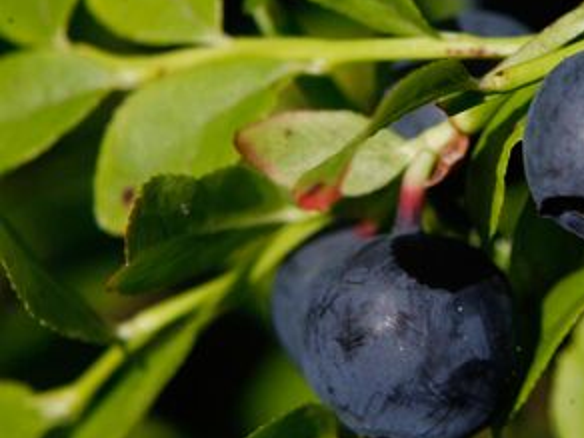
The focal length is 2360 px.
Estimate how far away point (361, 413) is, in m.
0.096
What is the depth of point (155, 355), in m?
0.108
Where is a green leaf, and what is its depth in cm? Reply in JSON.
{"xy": [113, 427], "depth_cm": 10.7}
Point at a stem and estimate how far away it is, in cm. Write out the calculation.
Location: (303, 51)
Edge pixels: (75, 51), (527, 39)
Size in pixels = sqrt((527 - 75)^2 + (51 - 39)^2) = 452 px
Physical size ≈ 2.0 cm
Depth = focal length * physical size / size in pixels = 2360 * 2.0 / 452 = 10.4 cm
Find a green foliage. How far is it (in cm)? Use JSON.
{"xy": [181, 129], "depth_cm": 10.6}
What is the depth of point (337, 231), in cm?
10.6
